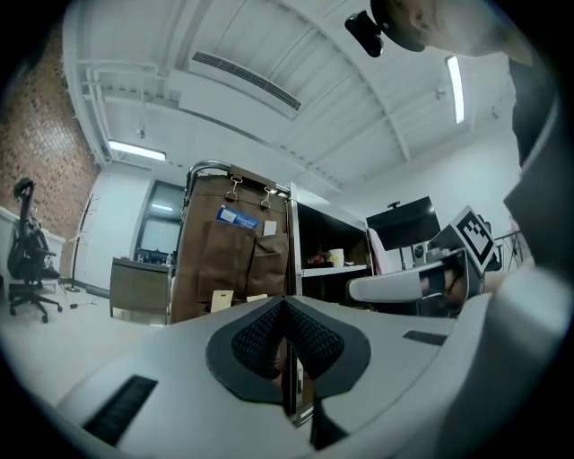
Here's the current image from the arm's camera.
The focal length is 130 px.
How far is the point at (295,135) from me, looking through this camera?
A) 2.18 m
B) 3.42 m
A
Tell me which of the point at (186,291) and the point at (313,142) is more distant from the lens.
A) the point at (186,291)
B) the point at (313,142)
B
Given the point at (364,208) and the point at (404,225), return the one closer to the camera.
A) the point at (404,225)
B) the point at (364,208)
A
